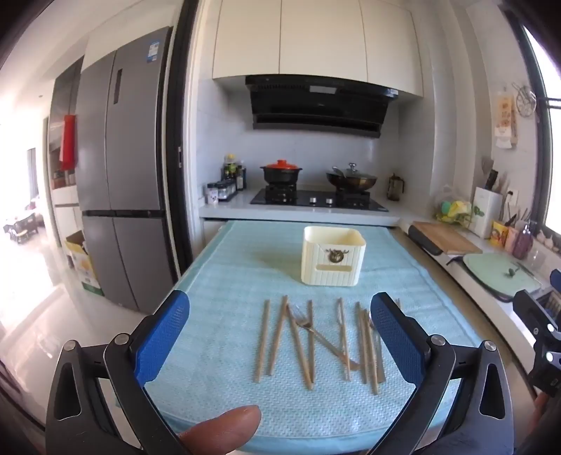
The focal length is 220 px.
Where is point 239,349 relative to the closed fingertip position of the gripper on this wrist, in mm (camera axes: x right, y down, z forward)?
(-73, 186, 229)

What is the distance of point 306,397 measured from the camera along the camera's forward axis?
265 mm

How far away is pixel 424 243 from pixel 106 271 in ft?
6.36

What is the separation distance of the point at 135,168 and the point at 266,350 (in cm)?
106.8

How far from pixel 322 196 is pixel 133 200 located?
1.11 meters

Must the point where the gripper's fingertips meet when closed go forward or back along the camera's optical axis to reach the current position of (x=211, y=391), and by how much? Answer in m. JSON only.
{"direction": "forward", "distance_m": 0.135}

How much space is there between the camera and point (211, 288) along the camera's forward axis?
1.768ft

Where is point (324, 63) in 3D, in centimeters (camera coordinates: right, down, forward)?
(25.2, -92.2, 90.0)

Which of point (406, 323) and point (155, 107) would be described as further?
point (155, 107)

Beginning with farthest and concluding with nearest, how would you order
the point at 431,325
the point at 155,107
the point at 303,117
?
the point at 303,117 > the point at 155,107 > the point at 431,325

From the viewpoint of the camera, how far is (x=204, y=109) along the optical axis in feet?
3.16

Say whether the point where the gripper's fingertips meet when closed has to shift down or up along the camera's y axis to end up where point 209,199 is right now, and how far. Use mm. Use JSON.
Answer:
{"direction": "up", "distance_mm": 203}

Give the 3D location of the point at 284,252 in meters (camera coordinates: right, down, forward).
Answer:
(0.019, 0.072, 0.745)

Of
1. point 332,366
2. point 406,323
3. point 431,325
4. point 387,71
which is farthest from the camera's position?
point 387,71

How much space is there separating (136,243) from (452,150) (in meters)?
1.93

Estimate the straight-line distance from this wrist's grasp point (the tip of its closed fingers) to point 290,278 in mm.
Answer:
478

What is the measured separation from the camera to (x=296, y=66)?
3.015ft

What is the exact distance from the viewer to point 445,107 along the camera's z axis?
80.6 cm

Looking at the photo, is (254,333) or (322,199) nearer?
(254,333)

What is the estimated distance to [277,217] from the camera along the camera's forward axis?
3.345ft

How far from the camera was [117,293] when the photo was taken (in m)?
1.27

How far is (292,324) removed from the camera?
1.411ft

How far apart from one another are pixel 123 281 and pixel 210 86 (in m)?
1.37

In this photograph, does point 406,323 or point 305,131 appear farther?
point 305,131

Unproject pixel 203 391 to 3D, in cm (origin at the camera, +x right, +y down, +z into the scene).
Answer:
(-12.1, 25.6, 26.1)

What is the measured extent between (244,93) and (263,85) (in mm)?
386

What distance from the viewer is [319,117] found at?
4.060ft
